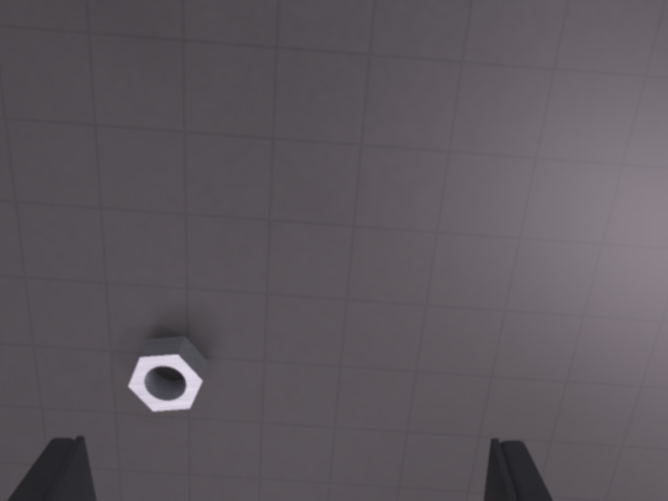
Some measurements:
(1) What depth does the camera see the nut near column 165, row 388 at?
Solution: 0.283 m
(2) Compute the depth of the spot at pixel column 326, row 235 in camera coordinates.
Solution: 0.261 m
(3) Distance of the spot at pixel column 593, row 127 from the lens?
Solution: 0.243 m
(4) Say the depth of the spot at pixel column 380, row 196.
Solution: 0.254 m
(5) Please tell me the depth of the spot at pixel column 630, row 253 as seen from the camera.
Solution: 0.263 m
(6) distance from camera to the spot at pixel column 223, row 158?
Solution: 0.249 m
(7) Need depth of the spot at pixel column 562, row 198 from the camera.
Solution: 0.254 m
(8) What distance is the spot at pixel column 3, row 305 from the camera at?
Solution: 0.275 m
